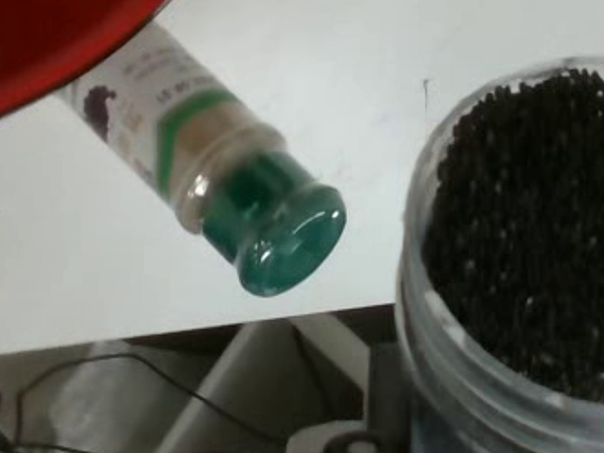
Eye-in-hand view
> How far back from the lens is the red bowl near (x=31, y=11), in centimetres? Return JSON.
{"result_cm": 25.9}
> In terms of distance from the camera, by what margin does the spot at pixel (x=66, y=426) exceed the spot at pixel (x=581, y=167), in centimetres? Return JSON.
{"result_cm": 138.7}
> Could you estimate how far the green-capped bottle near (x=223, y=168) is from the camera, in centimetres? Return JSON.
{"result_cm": 29.8}
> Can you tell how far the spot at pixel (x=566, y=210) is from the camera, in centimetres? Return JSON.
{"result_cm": 17.3}
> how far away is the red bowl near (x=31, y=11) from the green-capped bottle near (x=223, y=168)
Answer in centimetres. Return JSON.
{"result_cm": 6.5}
